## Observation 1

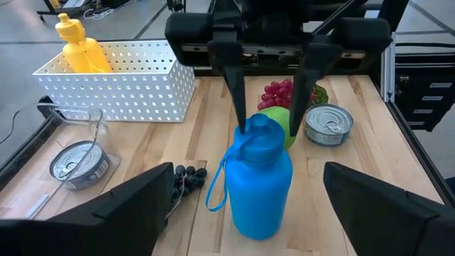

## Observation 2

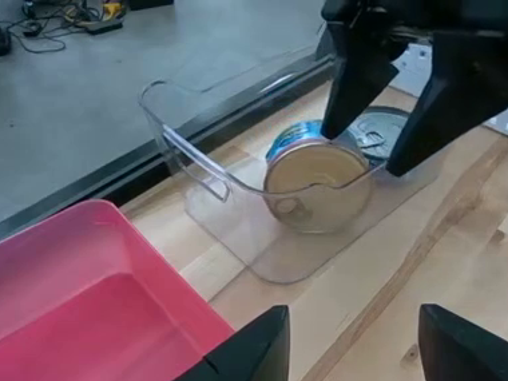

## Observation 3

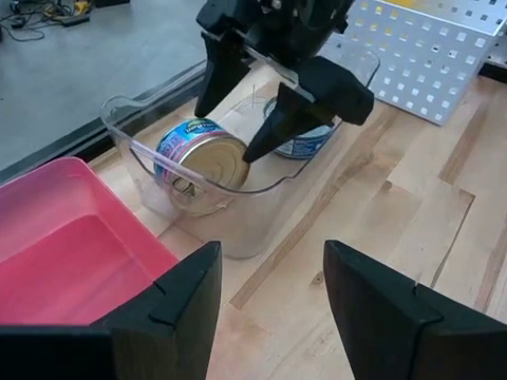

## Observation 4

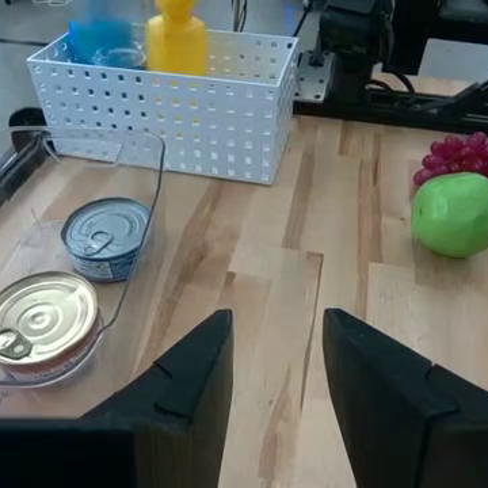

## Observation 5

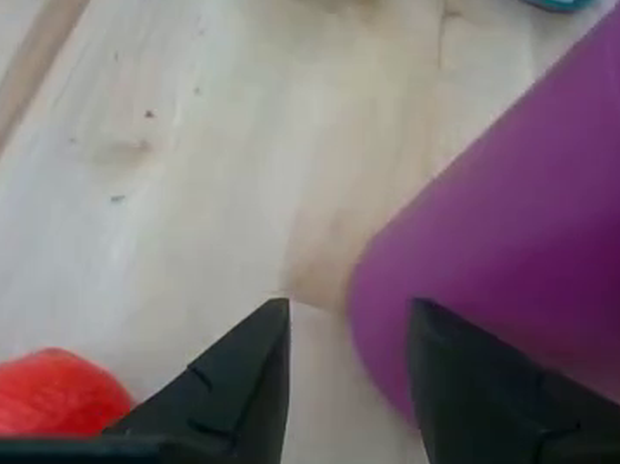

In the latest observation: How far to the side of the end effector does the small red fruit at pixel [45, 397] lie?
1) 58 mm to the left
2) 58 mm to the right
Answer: 1)
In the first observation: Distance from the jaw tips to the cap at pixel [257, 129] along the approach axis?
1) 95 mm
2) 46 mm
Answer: 1)
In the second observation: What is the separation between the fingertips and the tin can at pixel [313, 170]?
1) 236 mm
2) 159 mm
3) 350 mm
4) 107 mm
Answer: 1)
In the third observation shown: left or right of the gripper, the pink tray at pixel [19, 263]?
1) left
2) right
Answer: 1)
